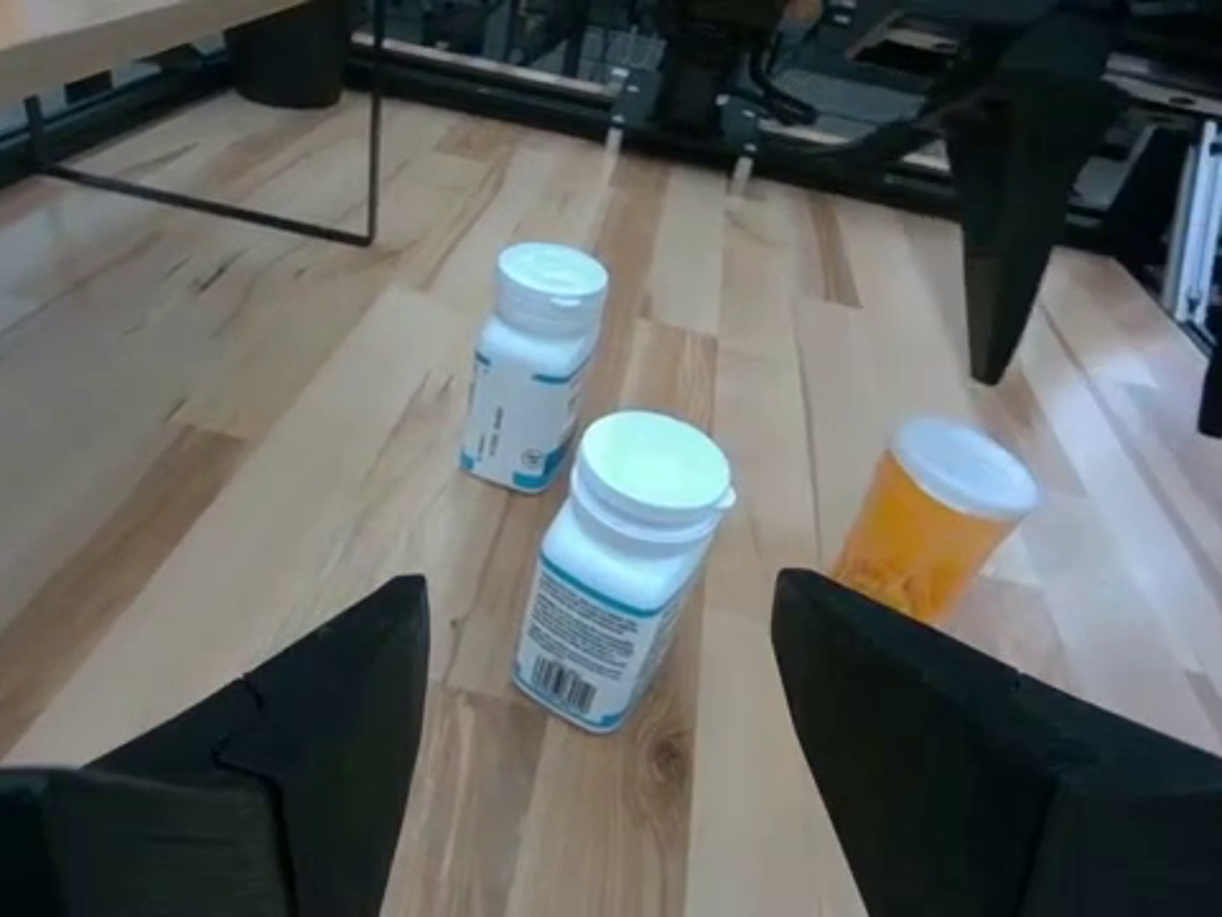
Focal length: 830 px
> To move the view from the white cap at (955, 462) over to the white bottle at (650, 495), should the frame pan left or right?
Left
> If the wrist camera rolled 180 degrees about its lens axis, on which side of the white bottle at (650, 495) would the white cap at (955, 462) appear, right or left?
Left
